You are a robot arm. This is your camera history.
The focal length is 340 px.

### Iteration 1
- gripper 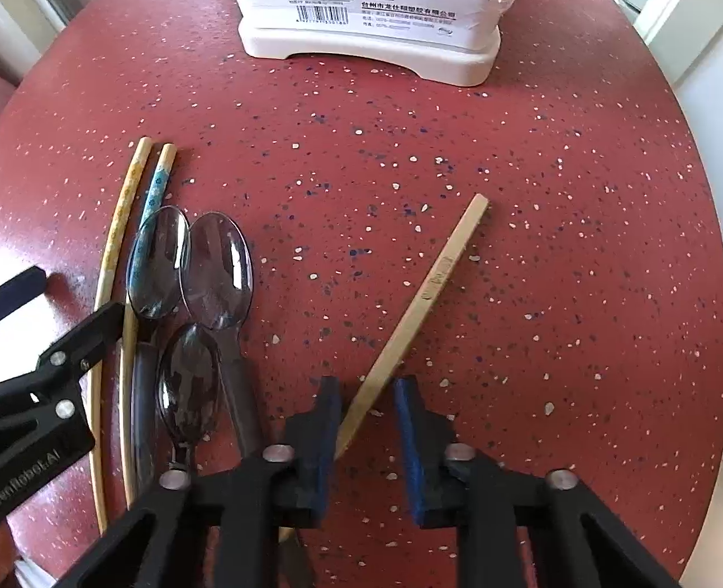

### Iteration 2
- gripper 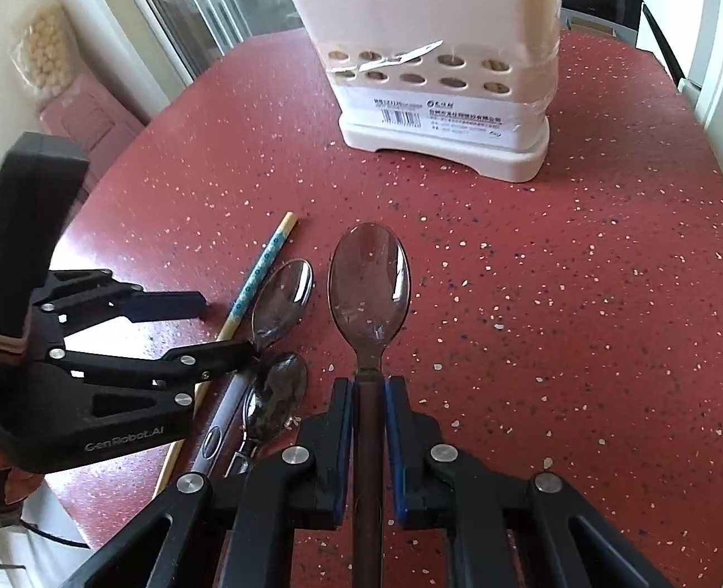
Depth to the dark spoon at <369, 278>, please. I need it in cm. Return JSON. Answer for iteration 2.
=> {"result_cm": 14.0}
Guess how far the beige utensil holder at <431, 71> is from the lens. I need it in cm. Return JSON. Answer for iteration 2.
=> {"result_cm": 16.2}
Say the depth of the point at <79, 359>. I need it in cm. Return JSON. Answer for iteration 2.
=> {"result_cm": 10.4}
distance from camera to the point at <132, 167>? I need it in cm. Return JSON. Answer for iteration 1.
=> {"result_cm": 14.8}
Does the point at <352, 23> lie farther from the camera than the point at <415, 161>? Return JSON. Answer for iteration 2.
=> {"result": false}
